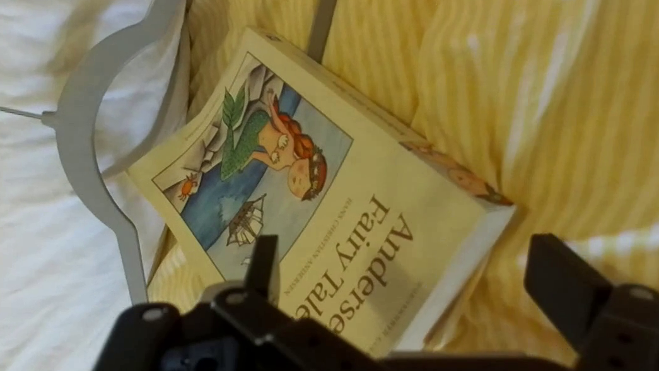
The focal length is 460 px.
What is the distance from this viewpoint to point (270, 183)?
0.246 meters

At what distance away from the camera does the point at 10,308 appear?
32.2cm

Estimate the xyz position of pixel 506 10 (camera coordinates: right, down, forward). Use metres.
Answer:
(0.066, -0.065, 0.175)

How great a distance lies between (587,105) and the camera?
0.169 metres

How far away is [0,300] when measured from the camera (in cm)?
31.7

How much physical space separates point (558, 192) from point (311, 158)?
0.110 m

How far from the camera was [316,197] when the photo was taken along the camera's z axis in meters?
0.223

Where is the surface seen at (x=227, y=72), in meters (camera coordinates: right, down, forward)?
(-0.063, -0.069, 0.285)

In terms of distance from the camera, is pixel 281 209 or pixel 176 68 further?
pixel 176 68

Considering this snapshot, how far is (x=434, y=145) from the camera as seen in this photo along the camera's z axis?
21.0 cm

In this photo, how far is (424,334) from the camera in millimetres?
194

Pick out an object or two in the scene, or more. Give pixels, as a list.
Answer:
- grey hanger (82, 115)

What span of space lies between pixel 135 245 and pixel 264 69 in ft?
0.464

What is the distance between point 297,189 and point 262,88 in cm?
6.7

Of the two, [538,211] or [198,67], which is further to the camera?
[198,67]

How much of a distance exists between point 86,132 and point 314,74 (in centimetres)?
13.7

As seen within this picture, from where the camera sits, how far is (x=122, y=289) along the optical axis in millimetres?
358

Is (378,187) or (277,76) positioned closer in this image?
(378,187)
